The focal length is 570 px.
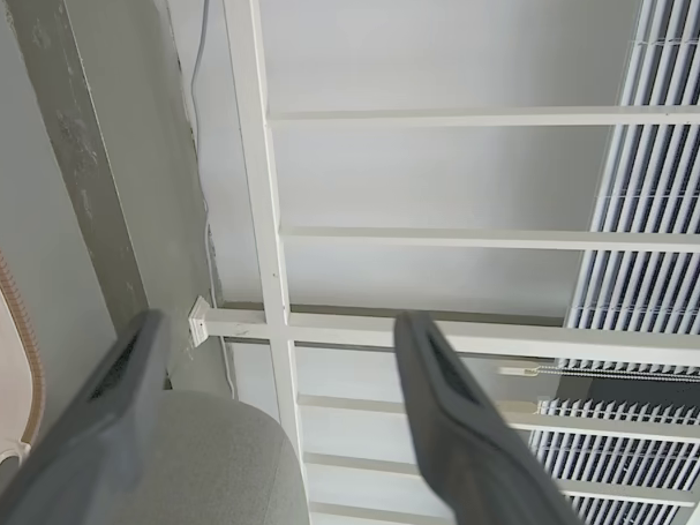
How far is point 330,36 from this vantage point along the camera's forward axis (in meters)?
0.974

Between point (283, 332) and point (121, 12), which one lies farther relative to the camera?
point (283, 332)

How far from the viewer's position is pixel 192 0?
0.901 metres

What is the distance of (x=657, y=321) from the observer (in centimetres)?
99.0

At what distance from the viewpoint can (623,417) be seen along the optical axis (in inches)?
43.62

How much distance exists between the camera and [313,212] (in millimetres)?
1133

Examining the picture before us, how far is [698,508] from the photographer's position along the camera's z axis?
110.9cm

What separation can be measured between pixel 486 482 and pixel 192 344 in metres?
1.010

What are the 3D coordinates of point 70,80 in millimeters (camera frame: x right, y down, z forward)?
(-334, -222, 642)

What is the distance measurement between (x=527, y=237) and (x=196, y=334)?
0.588 m

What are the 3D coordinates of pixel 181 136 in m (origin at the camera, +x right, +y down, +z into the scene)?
(-0.290, -0.220, 0.951)

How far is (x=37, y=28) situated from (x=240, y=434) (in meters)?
0.543

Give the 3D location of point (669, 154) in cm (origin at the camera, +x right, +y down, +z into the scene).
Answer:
(42.4, -14.5, 82.5)

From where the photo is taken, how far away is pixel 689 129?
80.6cm

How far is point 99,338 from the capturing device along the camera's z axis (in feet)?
2.661

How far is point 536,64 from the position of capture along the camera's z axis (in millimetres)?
980

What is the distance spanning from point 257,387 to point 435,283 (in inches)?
19.39

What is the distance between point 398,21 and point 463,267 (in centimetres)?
47.1

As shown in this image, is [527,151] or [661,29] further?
[527,151]

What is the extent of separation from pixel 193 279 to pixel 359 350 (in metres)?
0.438

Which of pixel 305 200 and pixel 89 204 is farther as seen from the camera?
pixel 305 200
